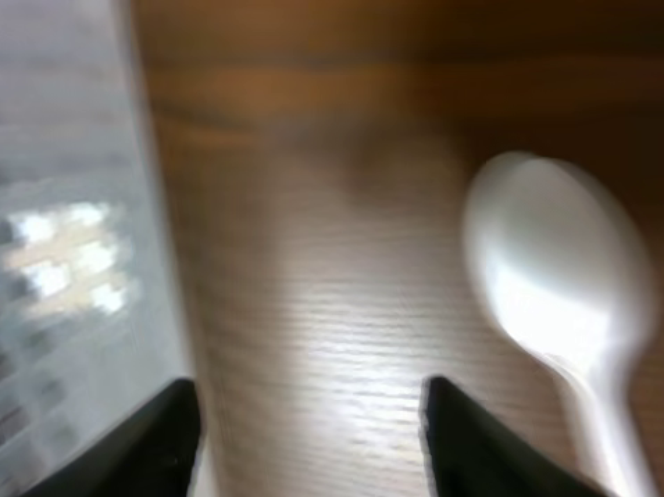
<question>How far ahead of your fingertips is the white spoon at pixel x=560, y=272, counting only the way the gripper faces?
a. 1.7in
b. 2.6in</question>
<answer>a</answer>
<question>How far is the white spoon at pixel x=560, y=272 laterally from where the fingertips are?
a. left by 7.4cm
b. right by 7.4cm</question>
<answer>b</answer>
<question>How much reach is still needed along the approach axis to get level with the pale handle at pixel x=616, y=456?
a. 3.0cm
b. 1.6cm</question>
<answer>a</answer>
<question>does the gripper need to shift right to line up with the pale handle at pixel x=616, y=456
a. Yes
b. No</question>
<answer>a</answer>
